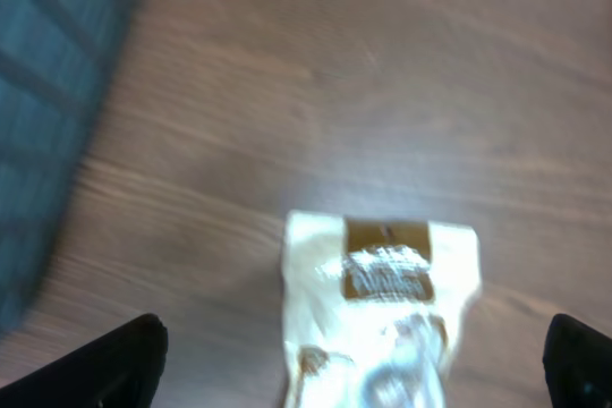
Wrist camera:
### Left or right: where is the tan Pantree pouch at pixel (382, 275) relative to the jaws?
right

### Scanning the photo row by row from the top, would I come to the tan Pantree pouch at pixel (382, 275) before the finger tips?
yes

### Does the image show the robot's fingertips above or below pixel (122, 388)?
above

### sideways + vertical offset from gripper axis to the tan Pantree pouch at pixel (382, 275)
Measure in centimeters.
right 2.7 and down 10.6

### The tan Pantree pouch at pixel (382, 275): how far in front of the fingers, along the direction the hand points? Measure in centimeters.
16.6

